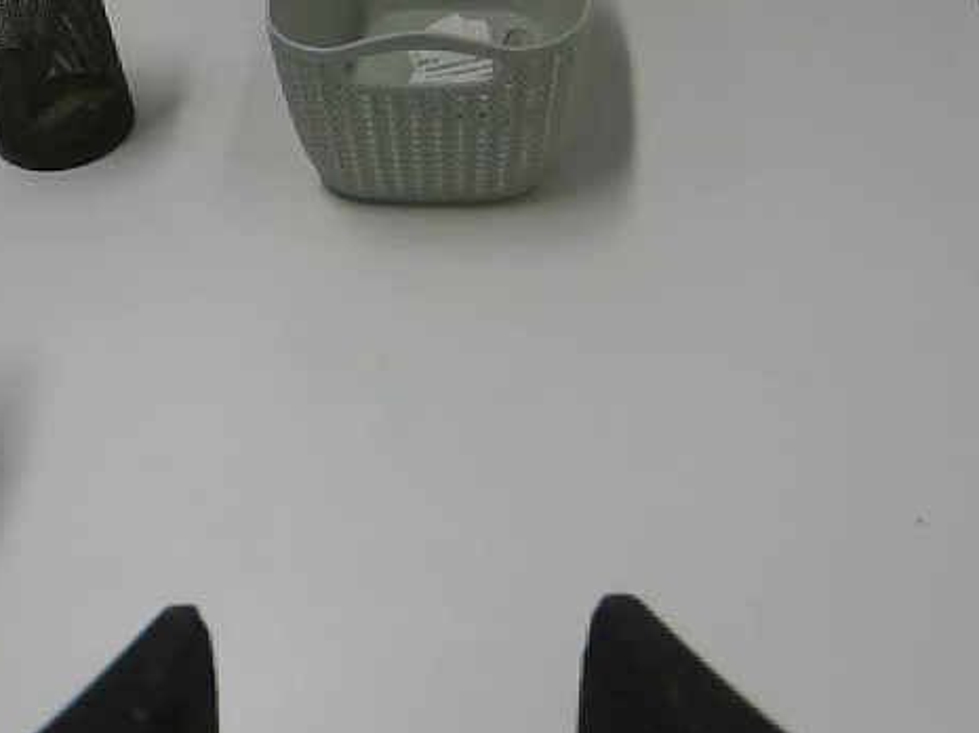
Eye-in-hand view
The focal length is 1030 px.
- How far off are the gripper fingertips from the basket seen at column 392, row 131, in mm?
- Approximately 401 millimeters
